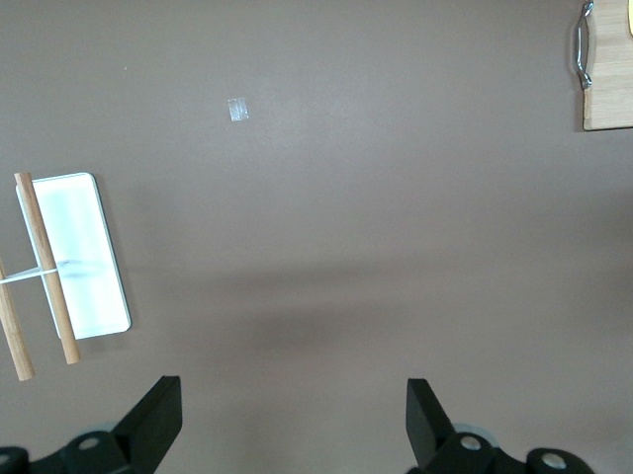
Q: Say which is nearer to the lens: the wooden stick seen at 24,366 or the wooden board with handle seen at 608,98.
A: The wooden stick.
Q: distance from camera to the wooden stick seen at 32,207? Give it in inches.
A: 18.1 in.
